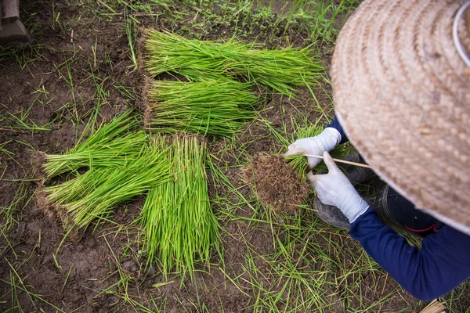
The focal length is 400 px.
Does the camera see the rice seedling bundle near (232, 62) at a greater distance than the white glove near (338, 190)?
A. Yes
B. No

A. Yes

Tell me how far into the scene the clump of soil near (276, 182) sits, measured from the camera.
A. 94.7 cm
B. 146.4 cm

A. 94.7 cm

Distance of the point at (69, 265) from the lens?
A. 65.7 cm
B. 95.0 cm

B. 95.0 cm

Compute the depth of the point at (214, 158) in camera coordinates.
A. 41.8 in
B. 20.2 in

A. 41.8 in

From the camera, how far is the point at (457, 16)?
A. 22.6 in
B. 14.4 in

A. 22.6 in

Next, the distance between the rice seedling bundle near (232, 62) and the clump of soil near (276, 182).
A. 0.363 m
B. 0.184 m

A. 0.363 m

